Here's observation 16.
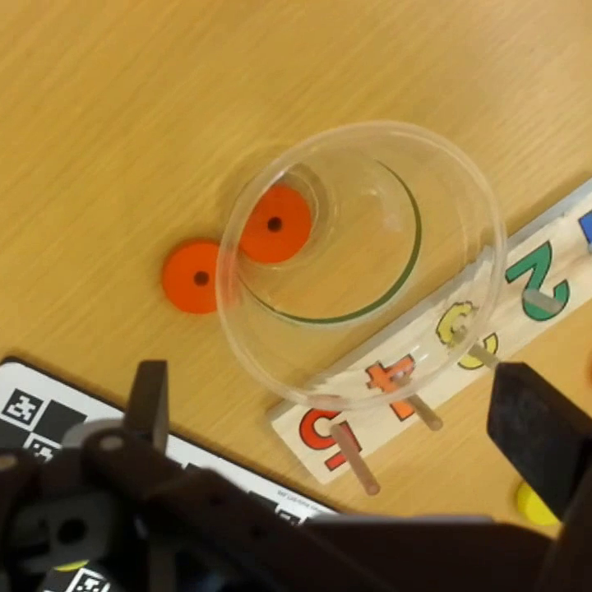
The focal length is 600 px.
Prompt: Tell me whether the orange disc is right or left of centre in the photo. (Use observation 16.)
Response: Left.

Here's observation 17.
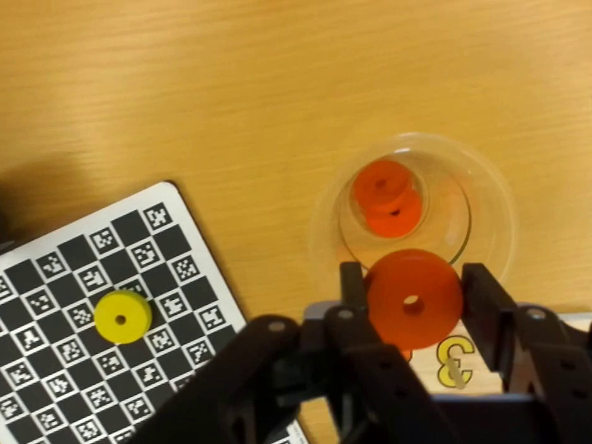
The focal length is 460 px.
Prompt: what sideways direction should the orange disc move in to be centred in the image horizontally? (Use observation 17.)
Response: Left.

